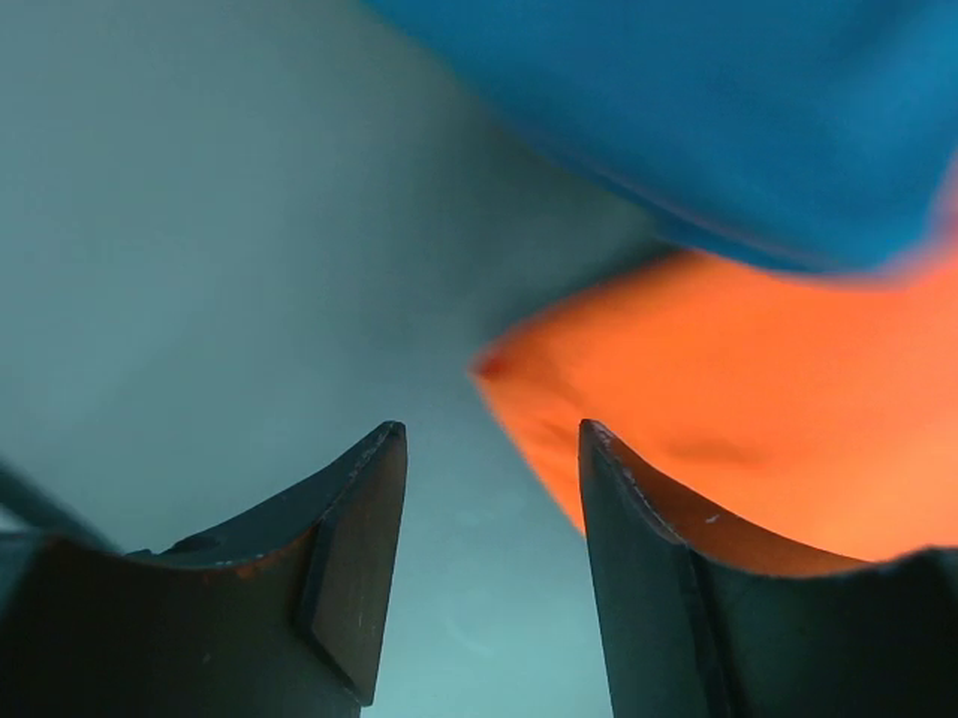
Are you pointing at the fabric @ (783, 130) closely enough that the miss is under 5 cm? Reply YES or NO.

NO

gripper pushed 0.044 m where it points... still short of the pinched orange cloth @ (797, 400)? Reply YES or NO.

NO

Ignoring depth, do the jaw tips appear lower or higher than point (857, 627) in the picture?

Higher

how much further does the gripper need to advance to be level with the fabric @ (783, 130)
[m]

About 0.025 m

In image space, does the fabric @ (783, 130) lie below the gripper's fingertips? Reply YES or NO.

NO

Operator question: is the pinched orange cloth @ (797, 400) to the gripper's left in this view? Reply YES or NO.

NO

